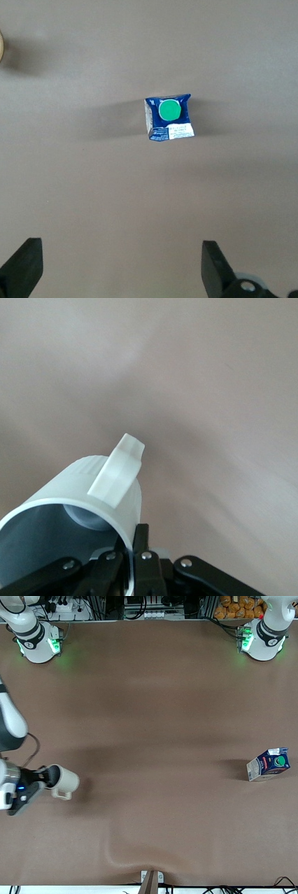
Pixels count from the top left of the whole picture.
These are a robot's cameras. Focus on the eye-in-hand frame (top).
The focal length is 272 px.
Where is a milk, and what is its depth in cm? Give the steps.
Pixel: (168, 118)
Edge pixels: (167, 97), (171, 139)
Apparent size = sqrt((171 - 167)**2 + (139 - 97)**2) = 42 px
Physical size ~ 6.5 cm
Distance from the camera = focal length * physical size / apparent size = 272 * 6.5 / 42 = 42.1 cm
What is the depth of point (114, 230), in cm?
66.5
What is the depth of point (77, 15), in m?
0.571
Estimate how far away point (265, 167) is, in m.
0.636
